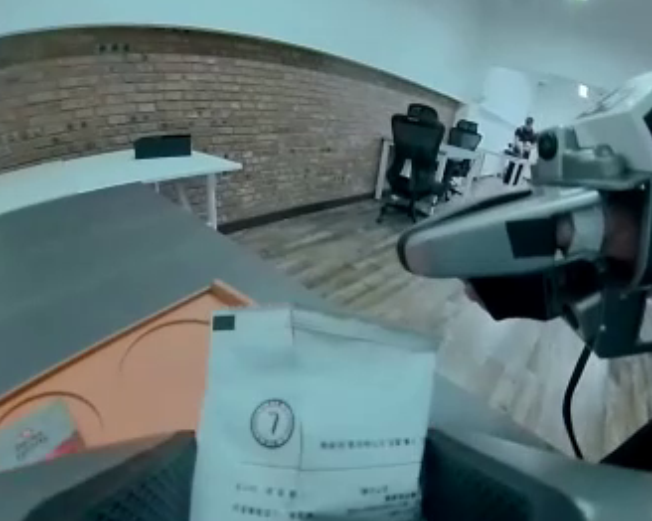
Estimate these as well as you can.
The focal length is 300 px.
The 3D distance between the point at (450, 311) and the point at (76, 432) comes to 1.84 meters.
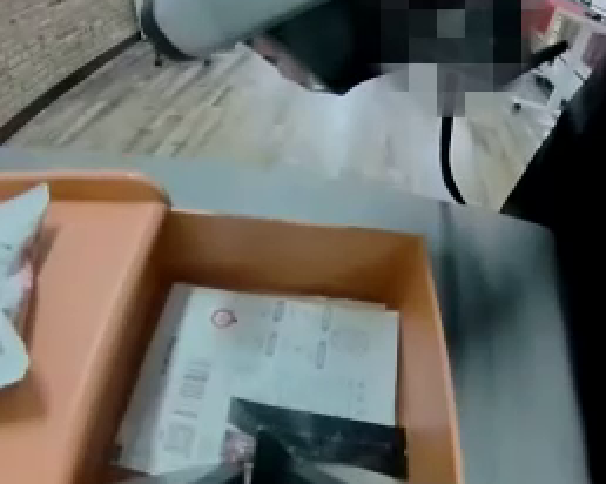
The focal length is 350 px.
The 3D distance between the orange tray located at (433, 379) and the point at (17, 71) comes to 2.55 meters.
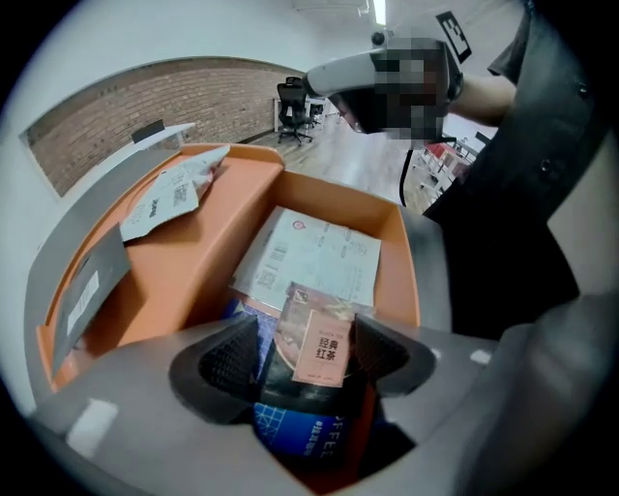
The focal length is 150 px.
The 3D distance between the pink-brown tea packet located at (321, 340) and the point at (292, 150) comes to 2.55 meters.
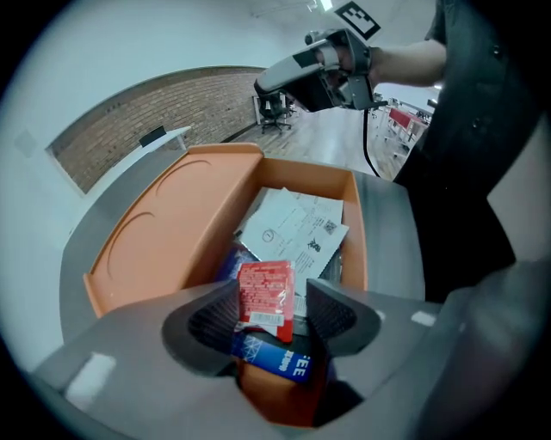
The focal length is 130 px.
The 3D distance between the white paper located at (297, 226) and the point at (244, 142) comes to 2.55 meters.
